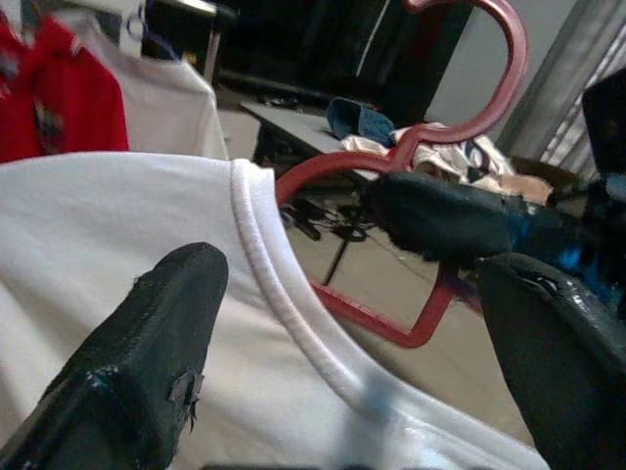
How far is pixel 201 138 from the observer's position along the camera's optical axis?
2.656 ft

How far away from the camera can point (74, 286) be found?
0.194m

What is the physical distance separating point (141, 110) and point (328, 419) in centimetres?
77.7

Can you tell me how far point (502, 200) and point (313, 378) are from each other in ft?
0.348

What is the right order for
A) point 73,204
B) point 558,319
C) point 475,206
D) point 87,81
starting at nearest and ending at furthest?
point 558,319 → point 475,206 → point 73,204 → point 87,81

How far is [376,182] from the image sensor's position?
0.496 feet

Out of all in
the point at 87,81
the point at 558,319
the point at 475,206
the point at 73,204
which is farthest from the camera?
the point at 87,81

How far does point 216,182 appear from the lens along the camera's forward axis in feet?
0.583

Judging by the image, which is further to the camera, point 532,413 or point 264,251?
point 264,251

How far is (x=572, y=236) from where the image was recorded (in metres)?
0.148

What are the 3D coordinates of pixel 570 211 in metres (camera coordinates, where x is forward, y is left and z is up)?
(0.154, -0.099, 0.009)

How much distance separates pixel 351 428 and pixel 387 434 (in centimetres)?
1.5

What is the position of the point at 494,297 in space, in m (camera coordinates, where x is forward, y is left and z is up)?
(0.092, -0.041, -0.014)

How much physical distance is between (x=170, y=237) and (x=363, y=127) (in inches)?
34.48

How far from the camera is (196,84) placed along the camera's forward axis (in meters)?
0.765

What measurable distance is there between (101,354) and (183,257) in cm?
2.8

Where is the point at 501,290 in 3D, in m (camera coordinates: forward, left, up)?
(0.090, -0.042, -0.012)

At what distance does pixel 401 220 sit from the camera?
14.9 cm

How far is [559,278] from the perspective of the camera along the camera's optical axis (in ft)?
0.252

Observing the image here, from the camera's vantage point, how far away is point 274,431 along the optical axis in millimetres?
172

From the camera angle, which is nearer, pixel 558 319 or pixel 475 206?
pixel 558 319

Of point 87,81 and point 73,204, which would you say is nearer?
point 73,204
